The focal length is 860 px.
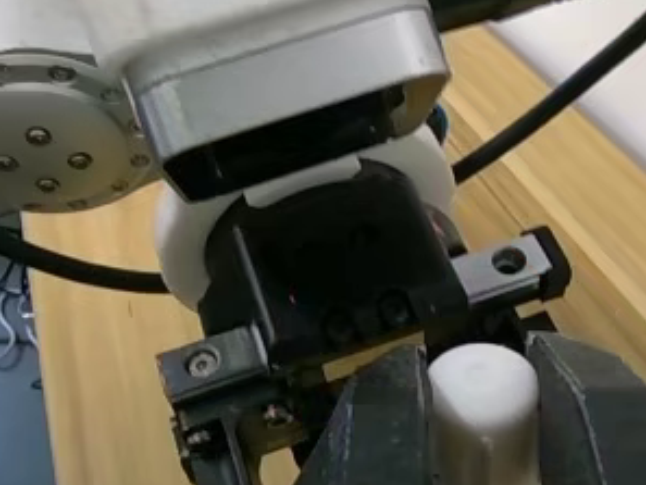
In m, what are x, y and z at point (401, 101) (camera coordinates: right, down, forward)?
(0.011, -0.019, 0.118)

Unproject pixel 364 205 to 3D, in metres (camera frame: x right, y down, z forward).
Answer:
(0.008, -0.007, 0.161)

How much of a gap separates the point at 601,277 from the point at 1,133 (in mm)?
230

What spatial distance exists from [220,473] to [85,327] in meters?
0.233

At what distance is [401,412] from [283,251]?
0.260 ft

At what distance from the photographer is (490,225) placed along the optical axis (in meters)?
0.370

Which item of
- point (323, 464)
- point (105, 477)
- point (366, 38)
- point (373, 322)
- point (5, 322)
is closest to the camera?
point (323, 464)

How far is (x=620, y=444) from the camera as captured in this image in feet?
0.231

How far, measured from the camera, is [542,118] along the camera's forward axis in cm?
22.8

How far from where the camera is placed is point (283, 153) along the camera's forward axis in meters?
0.125

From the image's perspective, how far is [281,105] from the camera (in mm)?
111

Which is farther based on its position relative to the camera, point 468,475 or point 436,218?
point 436,218

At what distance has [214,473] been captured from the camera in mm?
147

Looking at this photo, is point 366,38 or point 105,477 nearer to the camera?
point 366,38

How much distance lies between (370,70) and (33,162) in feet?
0.394

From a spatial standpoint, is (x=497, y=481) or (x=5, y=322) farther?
(x=5, y=322)

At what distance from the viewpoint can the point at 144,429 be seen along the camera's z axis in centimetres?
31.8

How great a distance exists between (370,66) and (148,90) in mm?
28

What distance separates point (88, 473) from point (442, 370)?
0.245m

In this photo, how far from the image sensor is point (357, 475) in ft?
0.231

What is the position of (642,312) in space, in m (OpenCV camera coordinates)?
(0.122, 0.027, 0.315)

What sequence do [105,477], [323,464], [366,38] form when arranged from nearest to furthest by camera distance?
[323,464] < [366,38] < [105,477]

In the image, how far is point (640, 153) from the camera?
412 mm
